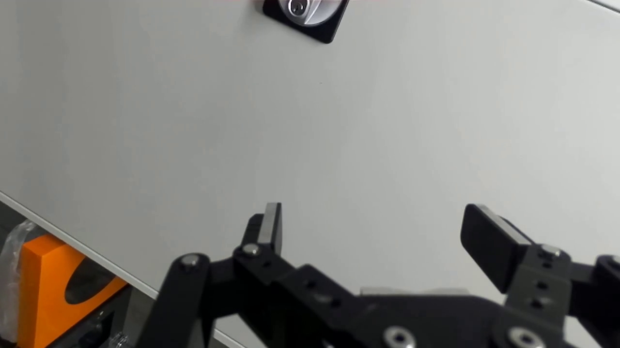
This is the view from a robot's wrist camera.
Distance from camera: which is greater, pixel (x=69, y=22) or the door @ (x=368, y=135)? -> pixel (x=69, y=22)
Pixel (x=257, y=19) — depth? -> roughly 38.5cm
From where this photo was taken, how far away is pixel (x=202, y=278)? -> roughly 10.0cm
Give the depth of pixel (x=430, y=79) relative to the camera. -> roughly 35.3cm
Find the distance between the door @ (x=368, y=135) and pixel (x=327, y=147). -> roughly 5.3cm
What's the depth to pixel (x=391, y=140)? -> roughly 38.7cm
